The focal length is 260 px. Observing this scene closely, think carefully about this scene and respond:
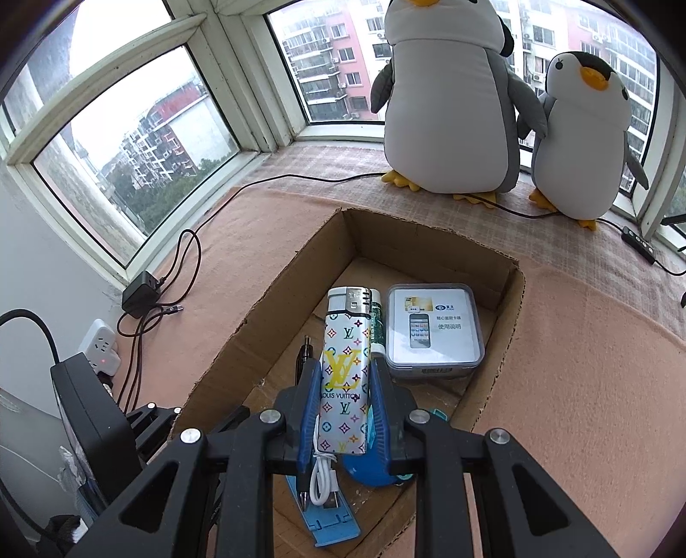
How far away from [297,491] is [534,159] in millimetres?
418

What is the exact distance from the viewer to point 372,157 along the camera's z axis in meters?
0.389

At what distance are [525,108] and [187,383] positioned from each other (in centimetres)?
47.8

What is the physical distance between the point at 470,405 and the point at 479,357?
0.111 feet

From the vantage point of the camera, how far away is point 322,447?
4.04 inches

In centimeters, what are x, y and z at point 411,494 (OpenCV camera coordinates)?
(4.5, 13.2, 13.8)

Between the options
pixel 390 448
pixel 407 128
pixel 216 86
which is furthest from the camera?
pixel 216 86

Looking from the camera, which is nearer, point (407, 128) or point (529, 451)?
point (529, 451)

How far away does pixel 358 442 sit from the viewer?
10.1 centimetres

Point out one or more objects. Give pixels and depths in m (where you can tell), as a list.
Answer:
- clear-lidded case (433, 330)
- lighter (345, 377): 0.109 m

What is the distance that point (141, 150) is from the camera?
1.052 ft

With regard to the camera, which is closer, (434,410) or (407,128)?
(434,410)

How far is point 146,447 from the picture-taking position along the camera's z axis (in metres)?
0.133

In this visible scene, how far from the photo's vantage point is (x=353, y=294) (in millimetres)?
127

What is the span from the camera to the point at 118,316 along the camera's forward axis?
0.334m

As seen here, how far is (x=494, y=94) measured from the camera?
17.1 cm

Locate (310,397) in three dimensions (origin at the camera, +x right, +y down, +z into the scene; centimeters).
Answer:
(-1.2, 3.5, 8.9)

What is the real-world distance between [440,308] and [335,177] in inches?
11.25
